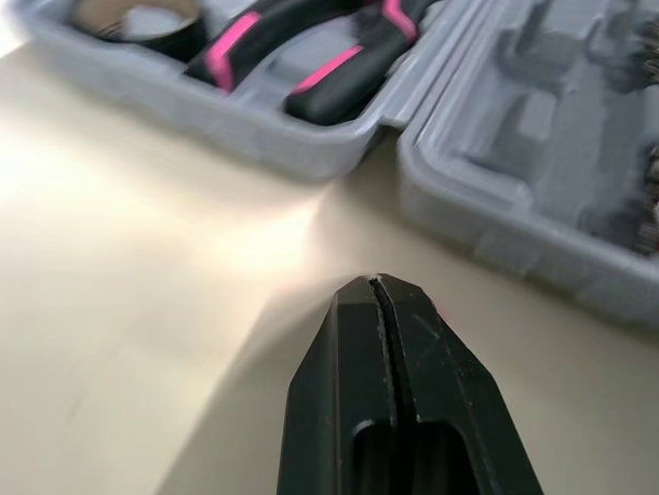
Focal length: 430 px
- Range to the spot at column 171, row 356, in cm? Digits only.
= 8.9
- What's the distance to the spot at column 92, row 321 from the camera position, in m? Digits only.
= 0.092
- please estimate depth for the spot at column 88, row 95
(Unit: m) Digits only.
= 0.121
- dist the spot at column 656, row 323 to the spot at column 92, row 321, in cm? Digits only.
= 12.2
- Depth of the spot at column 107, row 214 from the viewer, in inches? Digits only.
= 4.2
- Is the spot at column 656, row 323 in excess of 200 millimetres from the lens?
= no
